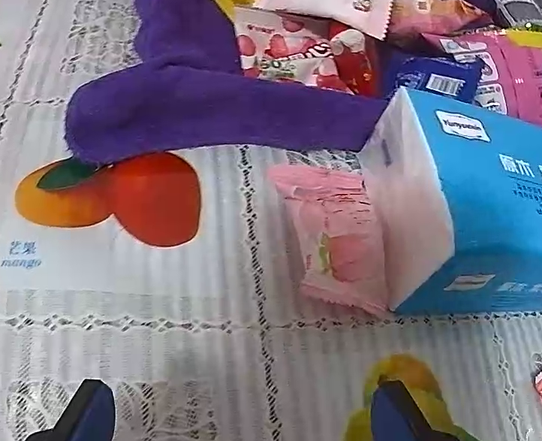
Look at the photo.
Q1. What's the depth to the spot at 366,370?
A1. 7.3 in.

Q2. which is deeper the spot at 155,130 or the spot at 19,215
A2. The spot at 155,130.

Q3. The spot at 86,406 or the spot at 79,161, farther from camera?
A3. The spot at 79,161.

Q4. Let me check the distance from the spot at 19,215 to the spot at 79,161.
A4. 1.5 in.

Q5. How far is the spot at 365,74 from where the picture was taken?
A5. 9.6 in.

Q6. Can you tell how far the spot at 393,134 is from the camera?
A6. 8.2 in.

